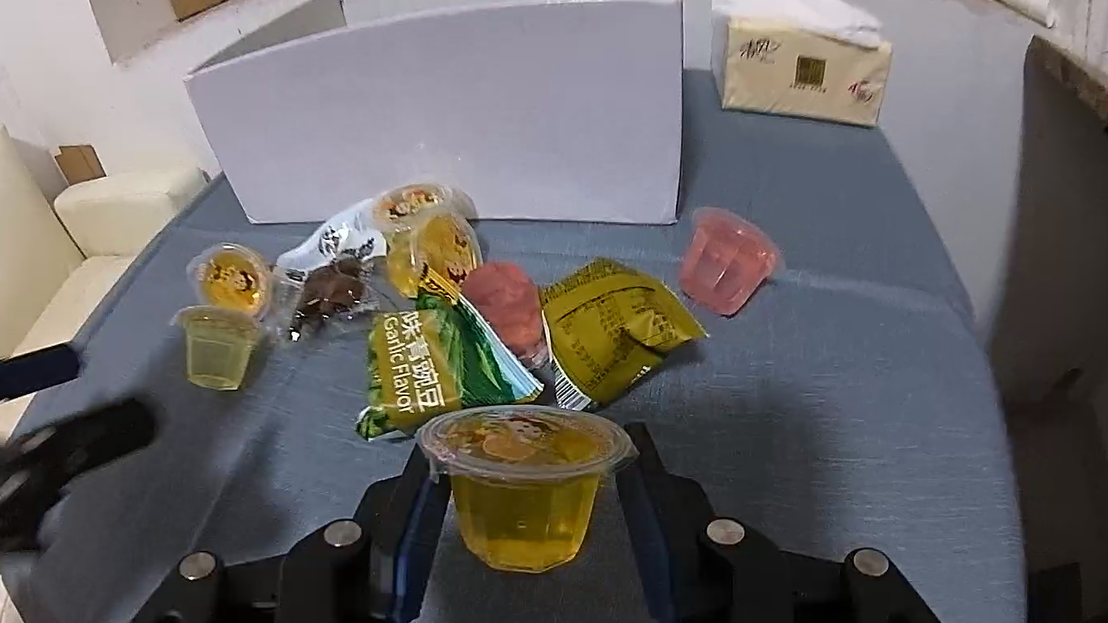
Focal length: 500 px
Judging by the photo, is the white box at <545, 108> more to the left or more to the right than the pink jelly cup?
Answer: Left
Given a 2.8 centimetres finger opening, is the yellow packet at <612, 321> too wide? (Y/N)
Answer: Y
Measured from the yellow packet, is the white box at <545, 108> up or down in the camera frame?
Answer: Up
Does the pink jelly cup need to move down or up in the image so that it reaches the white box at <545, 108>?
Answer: Up
